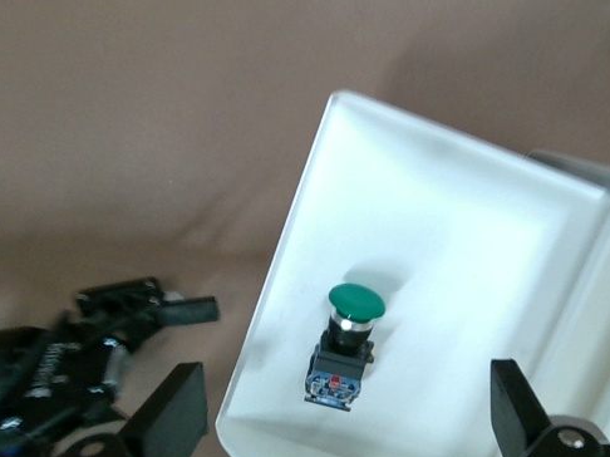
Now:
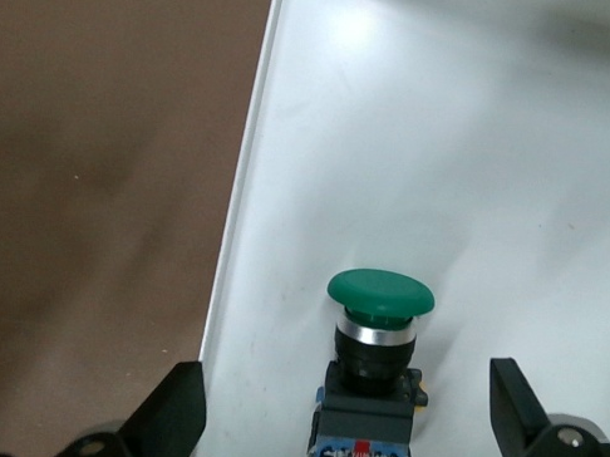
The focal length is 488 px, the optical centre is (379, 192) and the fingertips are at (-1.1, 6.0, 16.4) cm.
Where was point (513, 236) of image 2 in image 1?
[438, 278]
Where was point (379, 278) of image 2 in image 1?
[357, 293]
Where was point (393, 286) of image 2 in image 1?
[364, 300]
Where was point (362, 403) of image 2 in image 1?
[339, 357]
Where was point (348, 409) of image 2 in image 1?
[331, 359]
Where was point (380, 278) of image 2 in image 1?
[358, 293]
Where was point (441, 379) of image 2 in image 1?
[383, 349]
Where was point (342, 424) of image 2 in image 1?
[326, 366]
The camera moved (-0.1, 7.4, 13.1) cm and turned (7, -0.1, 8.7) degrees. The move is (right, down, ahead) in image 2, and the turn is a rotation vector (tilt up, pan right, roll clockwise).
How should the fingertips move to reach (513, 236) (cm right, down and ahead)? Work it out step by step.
Match in image 1: (438, 278)
Lens distortion: small
Without the rotation = (438, 278) rotated by (-7, 0.1, -8.7) degrees = (458, 331)
Shift in y = 331 - 236 = 95 px
Pixels from centre = 331 - 192 = 139 px
Depth = (focal length * move down - pixels from centre * move ahead) / shift = (488 * 7.4 - 139 * 13.1) / 95 = (3611.2 - 1820.9) / 95 = 1790.3 / 95 = 18.8 cm
Right of the camera = (x - centre x) * depth / focal length = (513 - 379) * 18.8 / 488 = 5.2 cm
Down from the camera = (y - centre y) * depth / focal length = (236 - 192) * 18.8 / 488 = 1.7 cm
Offset = (right, down, depth) - fingertips = (5.2, 1.7, 18.8) - (-1.1, 6.0, 16.4) = (6.3, -4.3, 2.4) cm
Is that point where the fingertips would close? no
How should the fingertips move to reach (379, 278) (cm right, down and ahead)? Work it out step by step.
Match in image 1: (357, 293)
Lens distortion: small
Without the rotation = (357, 293) rotated by (-7, 0.1, -8.7) degrees = (378, 359)
Shift in y = 359 - 278 = 81 px
Pixels from centre = 359 - 192 = 167 px
Depth = (focal length * move down - pixels from centre * move ahead) / shift = (488 * 7.4 - 167 * 13.1) / 81 = (3611.2 - 2187.7) / 81 = 1423.5 / 81 = 17.6 cm
Right of the camera = (x - centre x) * depth / focal length = (379 - 379) * 17.6 / 488 = 0.0 cm
Down from the camera = (y - centre y) * depth / focal length = (278 - 192) * 17.6 / 488 = 3.1 cm
Offset = (right, down, depth) - fingertips = (0.0, 3.1, 17.6) - (-1.1, 6.0, 16.4) = (1.1, -2.9, 1.2) cm
Is that point where the fingertips would close? no
